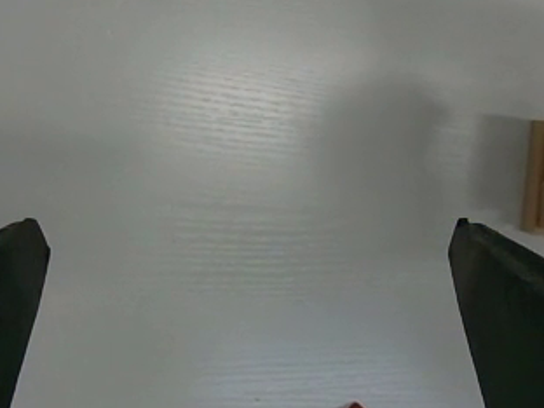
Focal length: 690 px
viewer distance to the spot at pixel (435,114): 0.42 m
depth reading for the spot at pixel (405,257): 0.43 m
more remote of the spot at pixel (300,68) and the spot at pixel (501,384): the spot at pixel (300,68)
